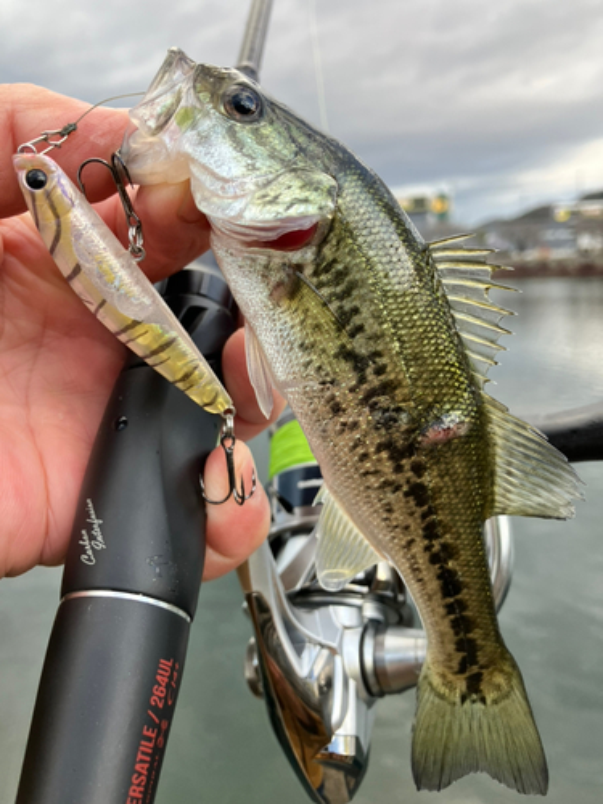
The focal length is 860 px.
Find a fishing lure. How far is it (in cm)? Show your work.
Pixel: (119, 290)
Edge pixels: (20, 148), (254, 486)
Size in the image = √((254 − 20)² + (486 − 148)²) = 411 px
Real size ≈ 7.3 cm
Distance from the camera = focal length × real size ÷ size in the image = 860 × 7.3 ÷ 411 = 15.3 cm
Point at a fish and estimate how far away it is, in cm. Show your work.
Pixel: (373, 389)
Edge pixels: (225, 68), (547, 782)
Size in the image = √((547 − 225)² + (782 − 68)²) = 783 px
Real size ≈ 15.2 cm
Distance from the camera = focal length × real size ÷ size in the image = 860 × 15.2 ÷ 783 = 16.7 cm
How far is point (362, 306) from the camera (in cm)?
16.3
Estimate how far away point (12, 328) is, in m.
0.212
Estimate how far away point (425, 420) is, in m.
0.168
